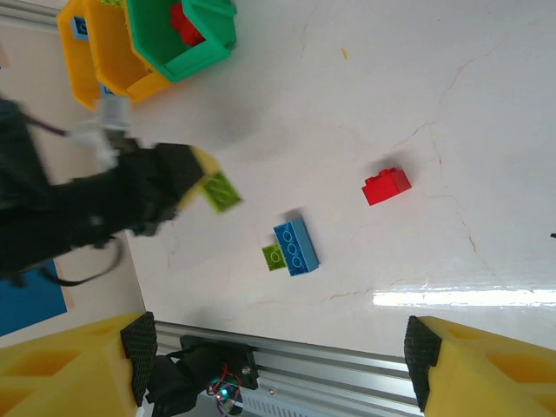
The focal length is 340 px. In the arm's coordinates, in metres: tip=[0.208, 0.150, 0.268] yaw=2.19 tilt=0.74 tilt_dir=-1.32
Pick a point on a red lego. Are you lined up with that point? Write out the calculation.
Red lego: pixel (391, 182)
Spot straight below the gripper: (479, 197)
Gap right in the image ≈ -0.065 m
Gap up in the image ≈ 0.009 m
Image right, in the arm's axes = (cos(yaw), sin(yaw)) = (cos(2.19), sin(2.19)) = (-0.580, 0.814)
Image up, in the arm's axes = (-sin(yaw), cos(yaw)) = (-0.814, -0.580)
Move = gap right × image right + gap up × image up = -0.065 × (-0.580, 0.814) + 0.009 × (-0.814, -0.580) = (0.030, -0.058) m
Target = tip + move = (0.208, 0.150) + (0.030, -0.058) = (0.238, 0.092) m
Length of the move = √(0.030² + (-0.058)²) = 0.065 m
Lined up (within 0.02 m)? 0.065 ≥ 0.02, so no
